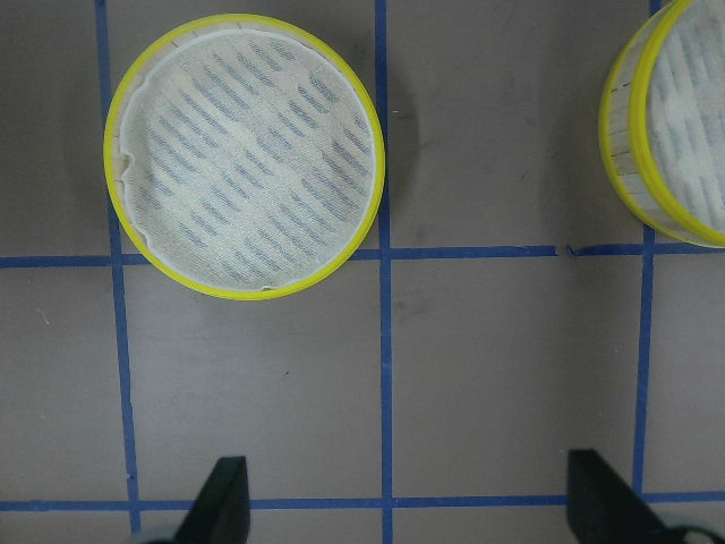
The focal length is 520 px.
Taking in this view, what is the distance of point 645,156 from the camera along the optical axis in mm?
403

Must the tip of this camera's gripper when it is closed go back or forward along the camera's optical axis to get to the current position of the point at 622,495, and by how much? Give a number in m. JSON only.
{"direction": "back", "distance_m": 0.041}

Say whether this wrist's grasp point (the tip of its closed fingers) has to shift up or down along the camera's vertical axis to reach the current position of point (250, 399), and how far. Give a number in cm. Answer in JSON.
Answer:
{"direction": "down", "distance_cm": 6.2}

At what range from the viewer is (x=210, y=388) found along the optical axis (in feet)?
1.603

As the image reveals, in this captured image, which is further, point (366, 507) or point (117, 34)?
point (366, 507)

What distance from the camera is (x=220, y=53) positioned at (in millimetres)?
422

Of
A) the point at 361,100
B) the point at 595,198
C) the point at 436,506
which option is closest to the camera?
the point at 361,100

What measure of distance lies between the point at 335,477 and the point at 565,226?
31.7cm

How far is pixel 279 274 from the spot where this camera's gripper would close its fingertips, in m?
0.305

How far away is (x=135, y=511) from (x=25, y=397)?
5.93 inches

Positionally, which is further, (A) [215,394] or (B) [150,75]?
(A) [215,394]

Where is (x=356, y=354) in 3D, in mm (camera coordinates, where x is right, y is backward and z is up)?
(-12, -484, -79)

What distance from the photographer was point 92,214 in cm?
47.0

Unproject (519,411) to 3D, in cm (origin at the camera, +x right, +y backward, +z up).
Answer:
(14.0, -48.9, -13.4)

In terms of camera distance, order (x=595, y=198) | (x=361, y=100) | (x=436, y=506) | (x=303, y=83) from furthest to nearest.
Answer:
(x=436, y=506) → (x=595, y=198) → (x=303, y=83) → (x=361, y=100)

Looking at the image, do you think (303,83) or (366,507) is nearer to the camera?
(303,83)

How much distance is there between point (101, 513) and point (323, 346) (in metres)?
0.274

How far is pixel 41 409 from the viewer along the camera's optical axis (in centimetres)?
49.3

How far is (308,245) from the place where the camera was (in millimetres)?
447

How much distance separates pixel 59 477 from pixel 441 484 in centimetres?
36.6

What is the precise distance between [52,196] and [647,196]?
51.2 centimetres

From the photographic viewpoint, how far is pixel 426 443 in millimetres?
493

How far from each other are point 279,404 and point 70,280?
8.73 inches

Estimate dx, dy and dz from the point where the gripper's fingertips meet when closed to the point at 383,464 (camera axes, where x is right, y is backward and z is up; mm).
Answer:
(3, -336, -125)

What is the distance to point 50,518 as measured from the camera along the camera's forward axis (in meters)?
0.505

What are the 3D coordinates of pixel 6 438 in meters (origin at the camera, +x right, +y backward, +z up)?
(-0.347, -0.496, -0.162)

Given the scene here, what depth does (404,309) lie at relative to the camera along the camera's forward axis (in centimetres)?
47.8
